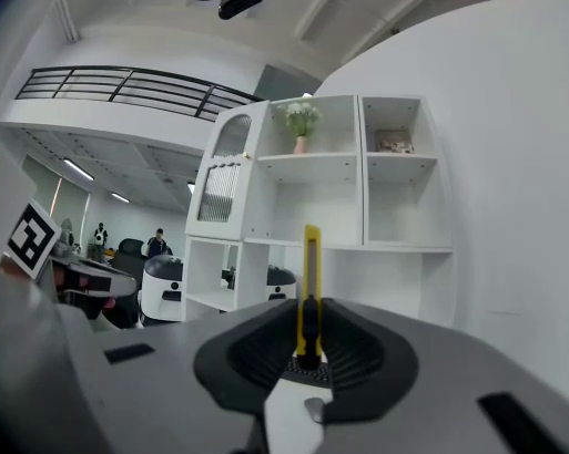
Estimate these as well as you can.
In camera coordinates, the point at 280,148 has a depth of 80 centimetres.
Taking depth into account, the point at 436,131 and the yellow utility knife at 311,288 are 72 centimetres apart.
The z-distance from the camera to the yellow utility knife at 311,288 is 12 centimetres.
